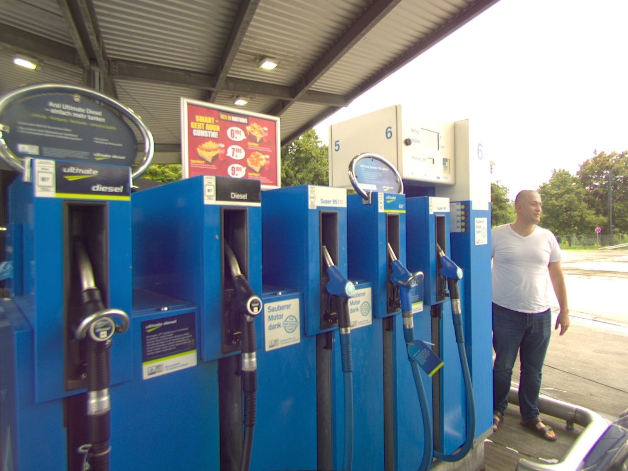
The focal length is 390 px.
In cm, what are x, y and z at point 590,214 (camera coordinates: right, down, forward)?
(3341, -247, 4738)

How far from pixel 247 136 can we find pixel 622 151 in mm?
66909

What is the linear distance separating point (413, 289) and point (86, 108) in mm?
10173

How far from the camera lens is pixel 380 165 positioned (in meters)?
1.80

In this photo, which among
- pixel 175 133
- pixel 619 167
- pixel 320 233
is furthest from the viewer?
pixel 619 167

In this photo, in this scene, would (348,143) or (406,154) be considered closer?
(406,154)

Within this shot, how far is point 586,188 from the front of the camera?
162 ft

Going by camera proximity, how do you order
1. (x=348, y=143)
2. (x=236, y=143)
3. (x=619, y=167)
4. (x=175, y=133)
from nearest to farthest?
(x=175, y=133), (x=236, y=143), (x=348, y=143), (x=619, y=167)

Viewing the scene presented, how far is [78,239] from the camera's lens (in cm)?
145

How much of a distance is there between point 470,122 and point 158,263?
6.42 ft

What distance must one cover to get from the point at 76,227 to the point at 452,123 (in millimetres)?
1827

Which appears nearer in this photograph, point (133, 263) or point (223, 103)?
point (223, 103)

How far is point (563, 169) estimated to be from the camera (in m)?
49.9

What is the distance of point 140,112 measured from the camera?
1072 mm

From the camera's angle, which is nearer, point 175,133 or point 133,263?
point 175,133

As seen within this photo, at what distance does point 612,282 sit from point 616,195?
160ft

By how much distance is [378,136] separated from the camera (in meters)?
2.06

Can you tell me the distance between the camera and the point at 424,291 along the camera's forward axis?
9961 millimetres

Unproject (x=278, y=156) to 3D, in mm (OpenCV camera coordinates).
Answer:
(-148, -316, 1605)

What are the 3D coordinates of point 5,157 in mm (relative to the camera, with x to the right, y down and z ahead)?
(-1588, -385, 1988)

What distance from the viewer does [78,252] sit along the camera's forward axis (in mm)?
1455

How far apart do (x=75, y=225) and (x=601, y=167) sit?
200 ft

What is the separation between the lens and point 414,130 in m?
1.76
